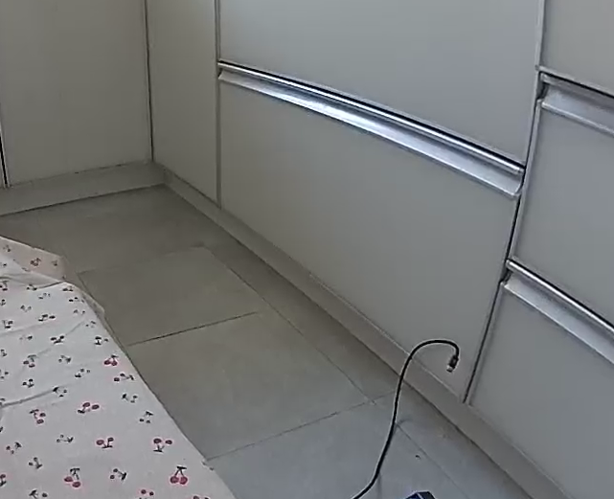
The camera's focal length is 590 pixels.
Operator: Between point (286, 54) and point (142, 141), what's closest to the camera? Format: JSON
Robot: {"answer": "point (286, 54)"}
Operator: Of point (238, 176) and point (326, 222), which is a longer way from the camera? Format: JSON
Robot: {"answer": "point (238, 176)"}
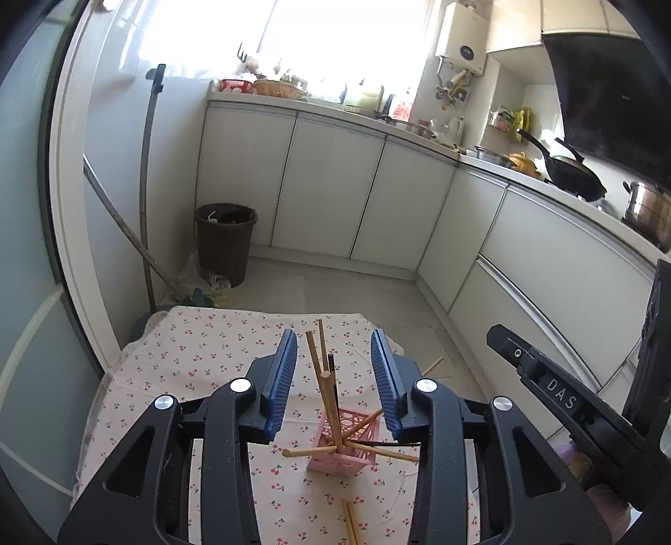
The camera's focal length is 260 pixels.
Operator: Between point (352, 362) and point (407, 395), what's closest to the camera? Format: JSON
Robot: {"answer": "point (407, 395)"}
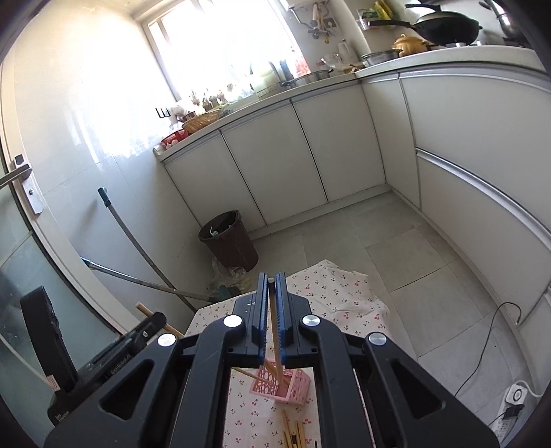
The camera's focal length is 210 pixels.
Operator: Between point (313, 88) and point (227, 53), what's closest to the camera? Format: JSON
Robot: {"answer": "point (313, 88)"}
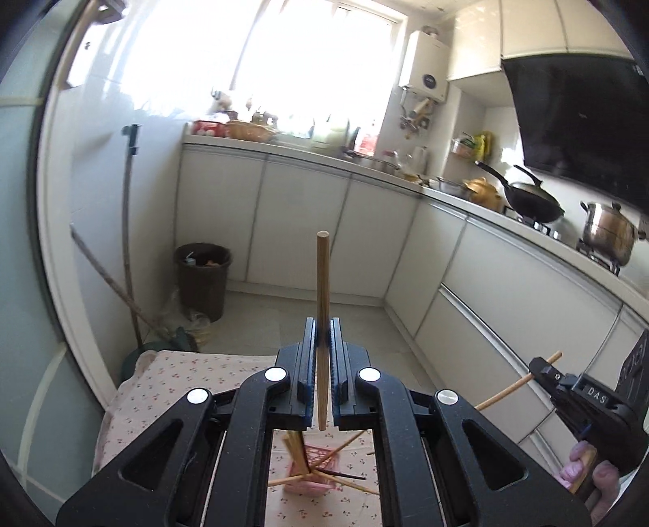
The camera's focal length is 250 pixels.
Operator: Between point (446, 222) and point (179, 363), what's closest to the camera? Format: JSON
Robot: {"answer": "point (179, 363)"}
